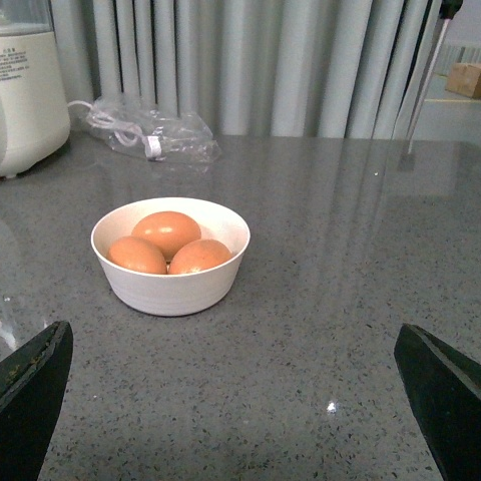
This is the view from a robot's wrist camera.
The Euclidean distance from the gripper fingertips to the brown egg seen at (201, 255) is 183 mm.
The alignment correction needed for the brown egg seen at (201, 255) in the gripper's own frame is 4 mm to the left and 78 mm down.
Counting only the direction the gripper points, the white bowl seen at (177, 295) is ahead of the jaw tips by 142 mm.
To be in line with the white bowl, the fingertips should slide 20 mm to the left.
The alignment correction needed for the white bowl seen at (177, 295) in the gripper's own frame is 20 mm to the left and 95 mm down.
